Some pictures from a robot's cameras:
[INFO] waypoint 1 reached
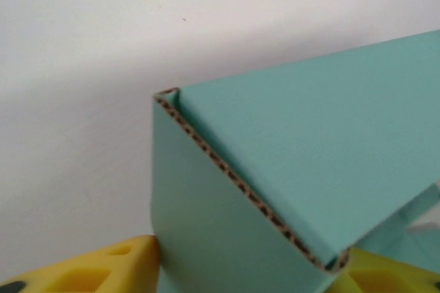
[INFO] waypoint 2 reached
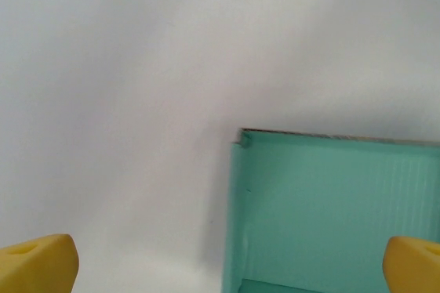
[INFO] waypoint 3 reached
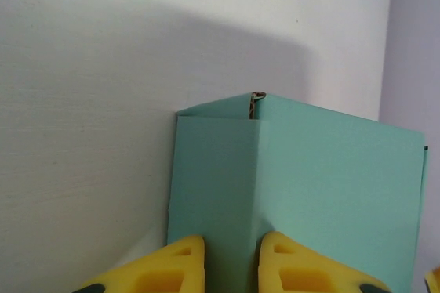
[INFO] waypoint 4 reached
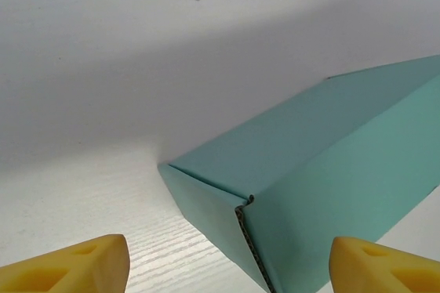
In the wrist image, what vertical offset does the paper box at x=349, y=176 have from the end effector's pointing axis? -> Nudge it 1.1 cm up.
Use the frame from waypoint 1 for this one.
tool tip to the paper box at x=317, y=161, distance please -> The fingertips are 4.8 cm from the paper box at x=317, y=161.
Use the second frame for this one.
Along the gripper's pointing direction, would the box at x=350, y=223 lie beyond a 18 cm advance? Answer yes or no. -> no
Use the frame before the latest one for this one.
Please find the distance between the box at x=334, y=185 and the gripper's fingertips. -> 4.6 cm away.
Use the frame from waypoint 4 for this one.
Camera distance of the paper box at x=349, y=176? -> Somewhere near 11.0 cm.
